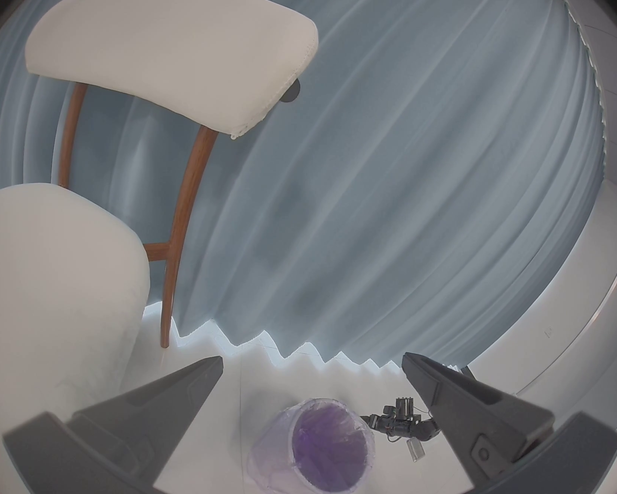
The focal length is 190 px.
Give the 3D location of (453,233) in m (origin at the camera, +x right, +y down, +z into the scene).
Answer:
(0.450, -0.049, 0.516)

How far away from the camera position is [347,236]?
20.87 inches

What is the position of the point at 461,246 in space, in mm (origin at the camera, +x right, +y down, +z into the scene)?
(517, -11, 548)

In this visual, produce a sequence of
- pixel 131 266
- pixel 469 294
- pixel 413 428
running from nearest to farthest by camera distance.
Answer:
1. pixel 131 266
2. pixel 413 428
3. pixel 469 294

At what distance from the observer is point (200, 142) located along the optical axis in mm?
232

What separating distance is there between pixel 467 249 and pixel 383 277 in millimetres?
326

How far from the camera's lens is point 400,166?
444 mm

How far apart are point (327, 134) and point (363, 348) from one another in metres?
0.866

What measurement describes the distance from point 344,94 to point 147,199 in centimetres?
44.8

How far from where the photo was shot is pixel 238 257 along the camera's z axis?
0.470 m

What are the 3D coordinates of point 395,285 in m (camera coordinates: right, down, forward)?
(0.296, 0.126, 0.615)

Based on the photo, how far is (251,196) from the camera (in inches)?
14.95

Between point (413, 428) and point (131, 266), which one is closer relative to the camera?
point (131, 266)

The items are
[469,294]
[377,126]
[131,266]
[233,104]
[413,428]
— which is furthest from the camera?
[469,294]

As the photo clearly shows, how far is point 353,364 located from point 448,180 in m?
0.919

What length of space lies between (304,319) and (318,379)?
0.323 metres

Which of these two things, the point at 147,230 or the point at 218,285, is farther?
the point at 218,285

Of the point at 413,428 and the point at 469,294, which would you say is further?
the point at 469,294

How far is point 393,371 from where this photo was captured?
0.968 meters

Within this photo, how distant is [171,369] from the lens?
0.425 m

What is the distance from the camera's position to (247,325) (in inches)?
22.01

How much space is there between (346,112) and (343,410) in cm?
73.4

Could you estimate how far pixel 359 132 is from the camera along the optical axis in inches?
13.57
